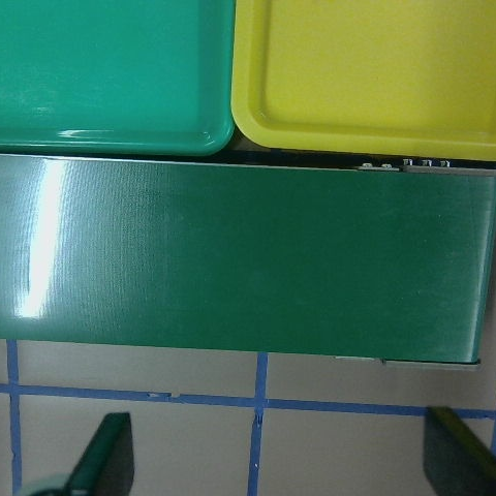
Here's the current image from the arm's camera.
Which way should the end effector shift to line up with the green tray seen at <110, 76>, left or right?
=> Left
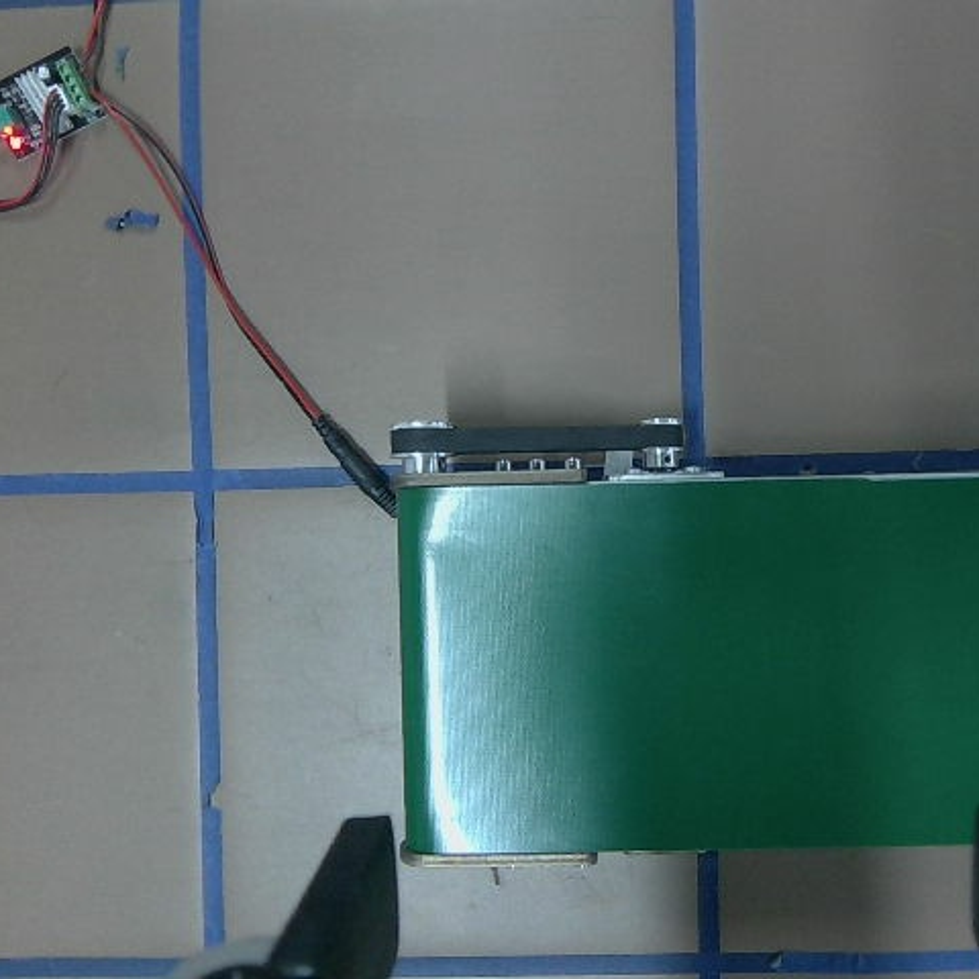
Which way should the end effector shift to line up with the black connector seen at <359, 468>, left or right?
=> Left
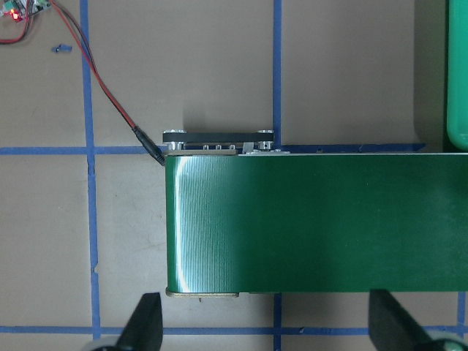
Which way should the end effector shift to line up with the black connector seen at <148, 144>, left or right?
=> Left
